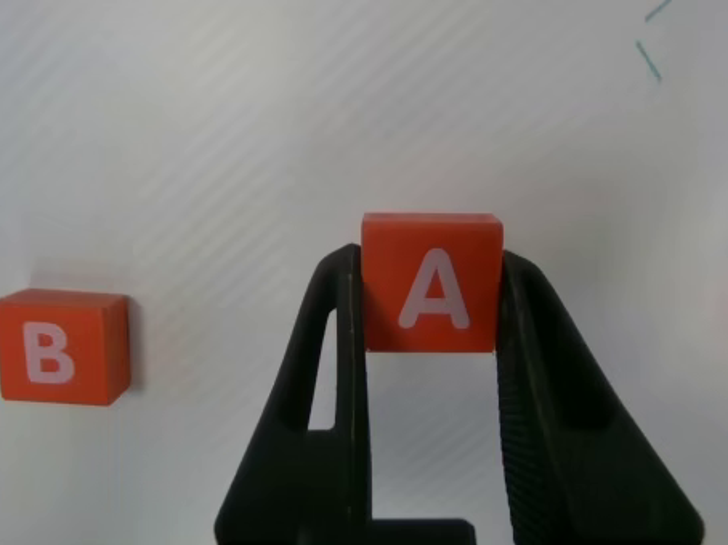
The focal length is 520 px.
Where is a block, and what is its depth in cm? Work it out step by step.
Location: (430, 254)
Edges: (432, 215), (432, 351)
Apparent size = 351 - 215 = 136 px
True size ≈ 3.0 cm
Depth = focal length * true size / apparent size = 520 * 3.0 / 136 = 11.5 cm
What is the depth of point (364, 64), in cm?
14.0
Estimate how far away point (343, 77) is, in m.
0.14
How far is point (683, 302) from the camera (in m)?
0.16
